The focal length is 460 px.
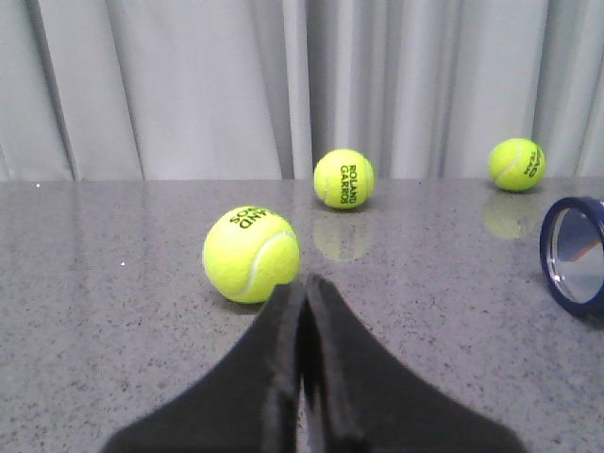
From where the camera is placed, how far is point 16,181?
64.9 centimetres

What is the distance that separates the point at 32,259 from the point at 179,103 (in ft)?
0.97

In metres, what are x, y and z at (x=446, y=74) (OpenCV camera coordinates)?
(0.195, -0.178, 0.630)

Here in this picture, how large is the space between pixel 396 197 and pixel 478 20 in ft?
0.86

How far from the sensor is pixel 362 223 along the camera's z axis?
48.5 centimetres

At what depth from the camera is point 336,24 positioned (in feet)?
1.96

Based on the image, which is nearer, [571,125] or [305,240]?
[305,240]

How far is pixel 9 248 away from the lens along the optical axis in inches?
16.85

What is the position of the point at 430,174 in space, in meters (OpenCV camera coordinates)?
(0.186, -0.046, 0.673)

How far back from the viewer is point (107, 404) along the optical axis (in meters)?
0.24

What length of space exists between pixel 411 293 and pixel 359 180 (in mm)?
182

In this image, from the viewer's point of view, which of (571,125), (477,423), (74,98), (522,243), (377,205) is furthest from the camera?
(571,125)

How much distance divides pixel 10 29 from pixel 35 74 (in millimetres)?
57

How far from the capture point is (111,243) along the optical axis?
435 millimetres

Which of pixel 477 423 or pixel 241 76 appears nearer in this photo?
pixel 477 423

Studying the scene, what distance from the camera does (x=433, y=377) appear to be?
25.4 cm

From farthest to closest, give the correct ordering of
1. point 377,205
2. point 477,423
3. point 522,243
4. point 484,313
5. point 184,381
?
point 377,205 > point 522,243 > point 484,313 > point 184,381 > point 477,423

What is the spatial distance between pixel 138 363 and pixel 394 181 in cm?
45.5

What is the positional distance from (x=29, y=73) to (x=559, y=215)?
61.7cm

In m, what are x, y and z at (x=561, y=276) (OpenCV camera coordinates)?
(0.188, 0.051, 0.340)

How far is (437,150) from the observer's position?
2.184 feet

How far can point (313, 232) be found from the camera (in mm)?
459

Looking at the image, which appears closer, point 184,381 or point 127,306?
point 184,381
